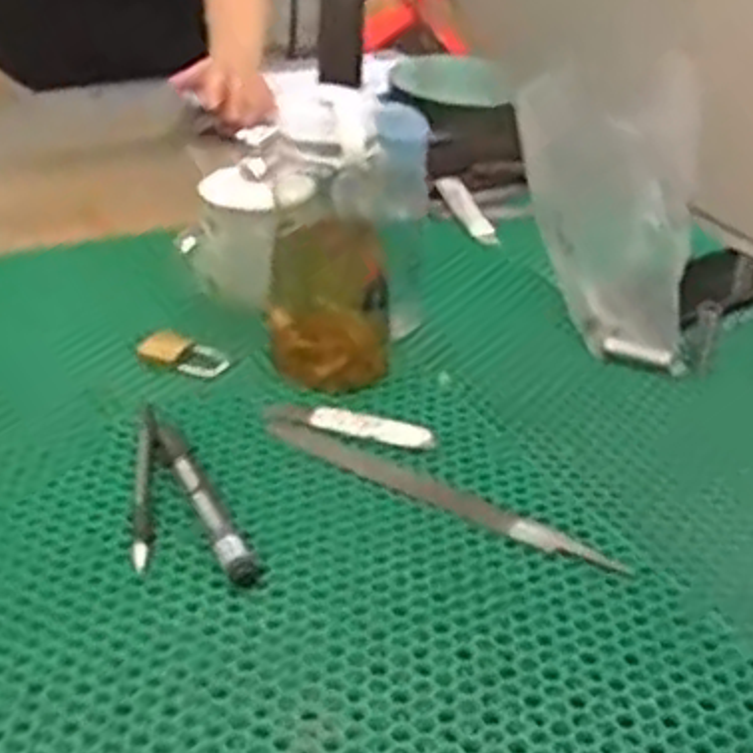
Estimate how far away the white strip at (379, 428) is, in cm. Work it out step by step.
Edge pixels: (308, 415), (435, 442)
Physical size across the line of sight ≈ 8.0 cm
Size in pixels = √((435 − 308)² + (442 − 415)²) = 130 px
Focal length ≈ 1160 px
Distance from the camera = focal length × physical size ÷ size in pixels = 1160 × 8.0 ÷ 130 = 71.4 cm
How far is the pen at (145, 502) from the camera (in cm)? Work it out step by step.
Edge pixels: (146, 411), (142, 574)
Physical size across the line of sight ≈ 9.2 cm
Size in pixels = √((146 − 142)² + (574 − 411)²) = 163 px
Distance from the camera = focal length × physical size ÷ size in pixels = 1160 × 9.2 ÷ 163 = 65.5 cm
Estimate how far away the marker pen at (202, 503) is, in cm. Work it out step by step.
Edge pixels: (154, 422), (254, 584)
Physical size across the line of sight ≈ 10.3 cm
Size in pixels = √((254 − 154)² + (584 − 422)²) = 190 px
Distance from the camera = focal length × physical size ÷ size in pixels = 1160 × 10.3 ÷ 190 = 62.9 cm
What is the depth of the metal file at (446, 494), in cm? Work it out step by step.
Edge pixels: (269, 414), (626, 575)
Physical size across the line of sight ≈ 22.5 cm
Size in pixels = √((626 − 269)² + (575 − 414)²) = 392 px
Distance from the camera = focal length × physical size ÷ size in pixels = 1160 × 22.5 ÷ 392 = 66.6 cm
